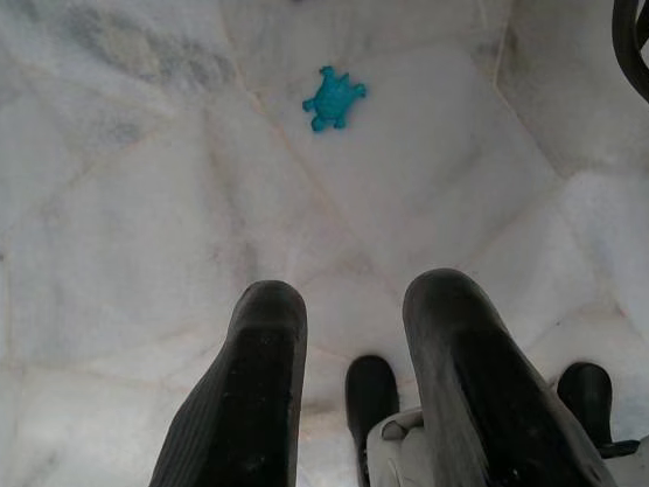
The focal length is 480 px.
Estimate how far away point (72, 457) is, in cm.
66.3
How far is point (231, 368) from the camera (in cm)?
6.7
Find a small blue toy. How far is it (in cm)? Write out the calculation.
Location: (335, 96)
Edge pixels: (313, 128), (348, 74)
Span in pixels = sqrt((348 - 313)**2 + (128 - 74)**2) = 64 px
Physical span ~ 9.3 cm
Depth = focal length * physical span / span in pixels = 480 * 9.3 / 64 = 69.8 cm
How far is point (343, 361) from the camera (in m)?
0.659
